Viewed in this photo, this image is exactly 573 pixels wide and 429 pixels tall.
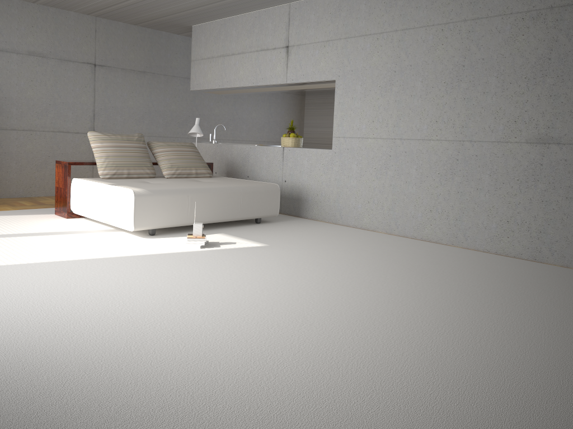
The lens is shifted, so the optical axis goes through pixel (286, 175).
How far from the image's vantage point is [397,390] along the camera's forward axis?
86.2 inches

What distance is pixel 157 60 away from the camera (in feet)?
31.5

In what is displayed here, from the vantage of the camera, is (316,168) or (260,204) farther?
(316,168)

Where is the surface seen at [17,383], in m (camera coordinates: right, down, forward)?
(-1.15, 0.89, 2.11)

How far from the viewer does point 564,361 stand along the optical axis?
2.58m

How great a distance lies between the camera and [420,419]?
77.4 inches

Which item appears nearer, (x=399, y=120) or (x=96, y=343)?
(x=96, y=343)

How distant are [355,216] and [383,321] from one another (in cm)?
350

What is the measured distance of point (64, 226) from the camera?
5.70 meters

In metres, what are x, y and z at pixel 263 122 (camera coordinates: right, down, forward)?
(-0.55, -1.25, 11.69)

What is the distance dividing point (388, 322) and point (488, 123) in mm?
3059

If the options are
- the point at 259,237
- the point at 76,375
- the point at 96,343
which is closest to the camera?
the point at 76,375

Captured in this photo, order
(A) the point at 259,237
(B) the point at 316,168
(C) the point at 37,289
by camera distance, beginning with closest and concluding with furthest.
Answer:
(C) the point at 37,289, (A) the point at 259,237, (B) the point at 316,168

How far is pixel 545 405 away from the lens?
2121 millimetres

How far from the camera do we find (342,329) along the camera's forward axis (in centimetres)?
289

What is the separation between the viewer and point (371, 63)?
6.31 m

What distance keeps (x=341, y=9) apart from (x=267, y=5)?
4.57 feet

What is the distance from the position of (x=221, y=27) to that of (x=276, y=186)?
11.2ft

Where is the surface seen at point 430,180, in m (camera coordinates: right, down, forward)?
(1.67, 0.07, 5.75)

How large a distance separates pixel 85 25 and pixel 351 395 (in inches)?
325

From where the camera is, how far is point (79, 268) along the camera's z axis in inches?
155

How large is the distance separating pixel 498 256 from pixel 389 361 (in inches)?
124

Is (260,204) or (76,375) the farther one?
(260,204)
